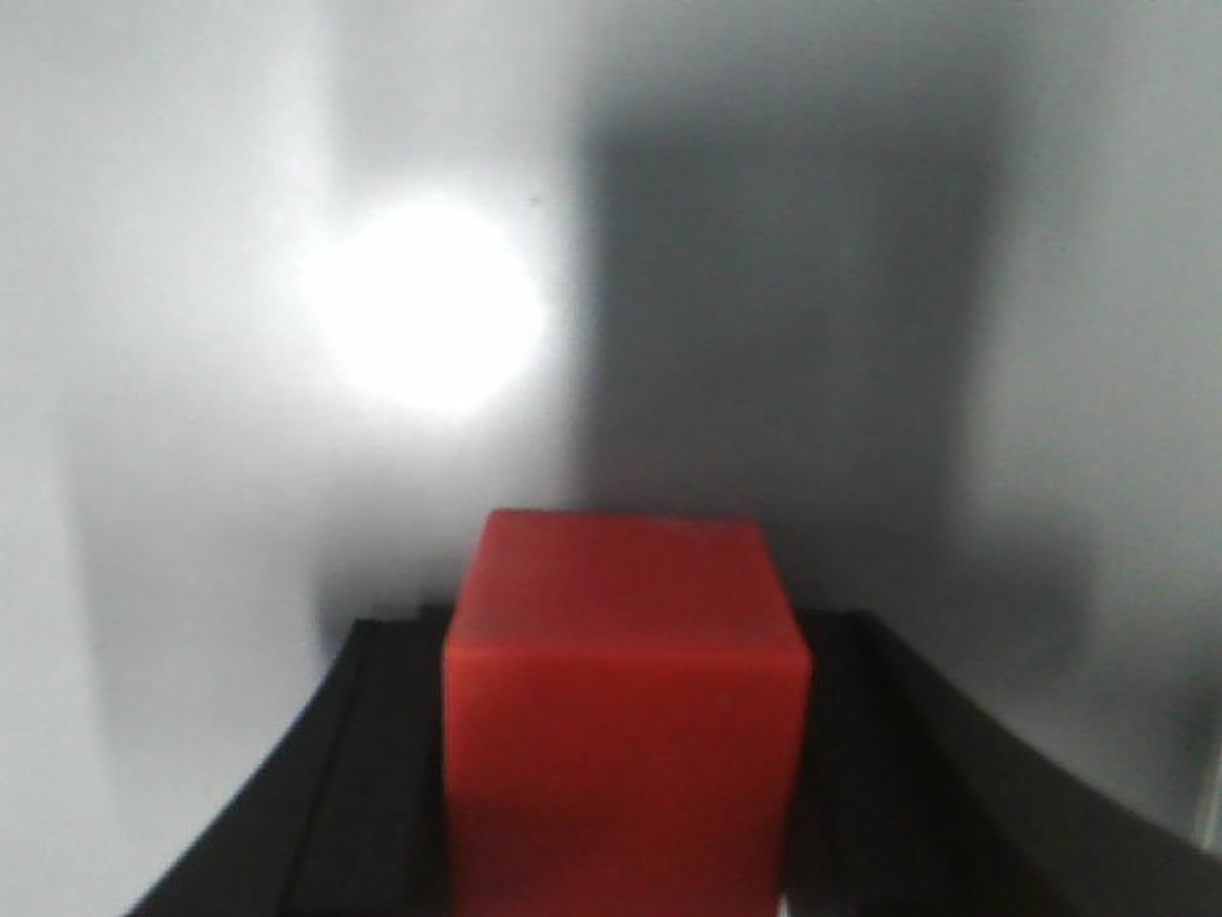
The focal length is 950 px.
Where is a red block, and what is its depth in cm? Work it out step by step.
Pixel: (631, 660)
Endpoints: (445, 714), (802, 714)
Size in the image = 802 − 445 = 357 px
Actual size ≈ 3.4 cm
Distance from the camera = focal length × actual size ÷ size in the image = 950 × 3.4 ÷ 357 = 9.0 cm
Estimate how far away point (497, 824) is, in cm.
9.2
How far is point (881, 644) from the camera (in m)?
0.106
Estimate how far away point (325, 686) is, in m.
0.102
